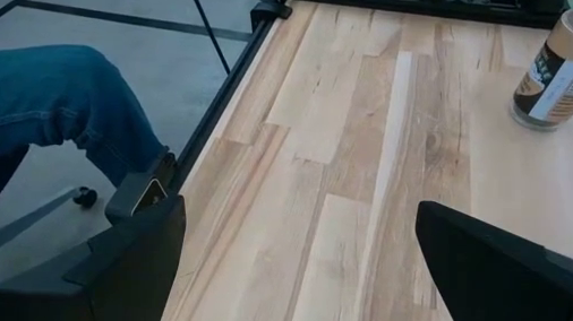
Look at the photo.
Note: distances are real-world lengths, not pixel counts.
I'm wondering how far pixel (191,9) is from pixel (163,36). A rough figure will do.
~0.3 m
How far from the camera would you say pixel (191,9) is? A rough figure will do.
~2.0 m
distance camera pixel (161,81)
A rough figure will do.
~1.6 m
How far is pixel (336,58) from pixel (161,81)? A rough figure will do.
~1.3 m
